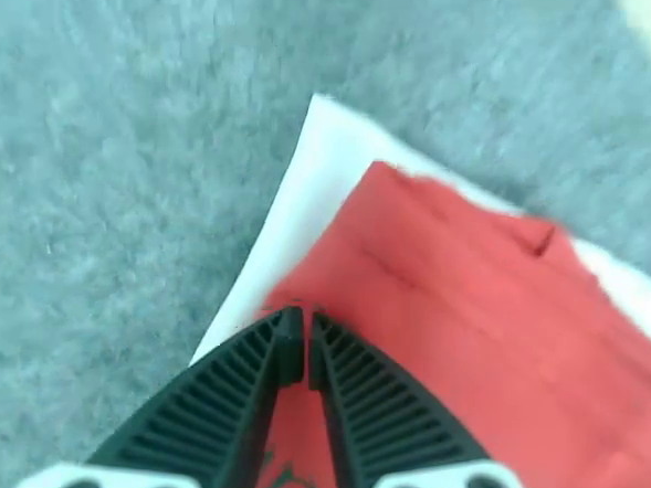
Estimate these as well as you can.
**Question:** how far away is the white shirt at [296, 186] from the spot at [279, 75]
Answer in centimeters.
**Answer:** 4.1 cm.

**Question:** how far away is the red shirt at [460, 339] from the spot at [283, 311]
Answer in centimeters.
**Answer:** 5.0 cm.

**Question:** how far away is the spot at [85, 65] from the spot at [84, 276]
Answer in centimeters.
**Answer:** 6.8 cm.

